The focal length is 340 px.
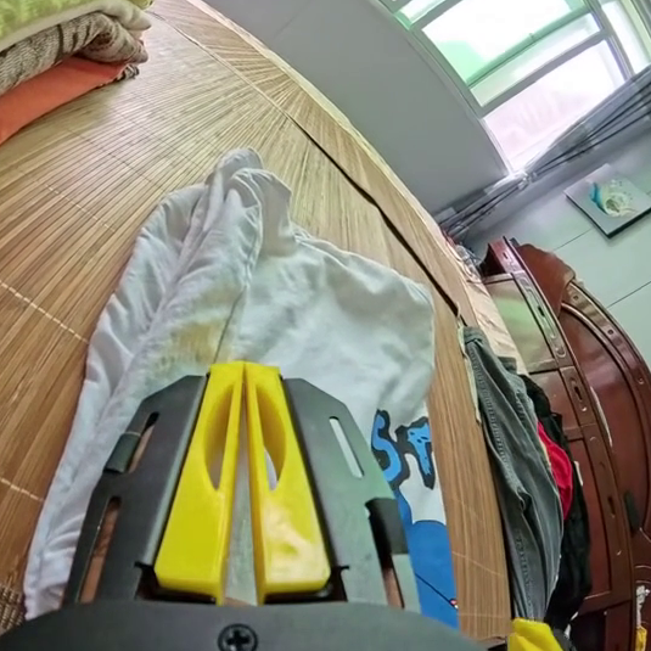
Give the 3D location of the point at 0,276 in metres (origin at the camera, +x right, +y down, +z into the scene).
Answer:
(-0.178, -0.036, 0.135)

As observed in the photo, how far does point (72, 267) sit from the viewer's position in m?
0.18

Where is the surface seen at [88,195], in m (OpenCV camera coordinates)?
(-0.176, -0.110, 0.217)

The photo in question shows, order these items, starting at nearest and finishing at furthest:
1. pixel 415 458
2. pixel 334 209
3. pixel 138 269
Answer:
1. pixel 138 269
2. pixel 415 458
3. pixel 334 209

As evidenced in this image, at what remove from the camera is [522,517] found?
68.1 cm

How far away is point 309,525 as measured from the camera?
0.223 ft

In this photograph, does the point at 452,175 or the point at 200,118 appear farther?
the point at 452,175

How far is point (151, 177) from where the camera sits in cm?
28.8

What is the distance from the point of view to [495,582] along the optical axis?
1.801 ft

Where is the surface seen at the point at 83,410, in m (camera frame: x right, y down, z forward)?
(-0.118, 0.040, 0.137)

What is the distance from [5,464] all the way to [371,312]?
36.6 cm

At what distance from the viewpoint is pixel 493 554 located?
58.7cm

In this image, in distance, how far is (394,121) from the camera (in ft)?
8.43

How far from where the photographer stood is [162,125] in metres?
0.36

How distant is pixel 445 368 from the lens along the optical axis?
798 millimetres

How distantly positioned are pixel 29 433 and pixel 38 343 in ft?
0.17

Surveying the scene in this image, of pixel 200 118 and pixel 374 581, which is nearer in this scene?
pixel 374 581

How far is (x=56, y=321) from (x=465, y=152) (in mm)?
3303

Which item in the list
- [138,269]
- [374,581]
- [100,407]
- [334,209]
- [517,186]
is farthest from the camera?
[517,186]

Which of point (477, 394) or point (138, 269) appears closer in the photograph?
point (138, 269)

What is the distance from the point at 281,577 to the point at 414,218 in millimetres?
1684

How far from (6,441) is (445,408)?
687 mm

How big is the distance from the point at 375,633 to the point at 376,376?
329 millimetres
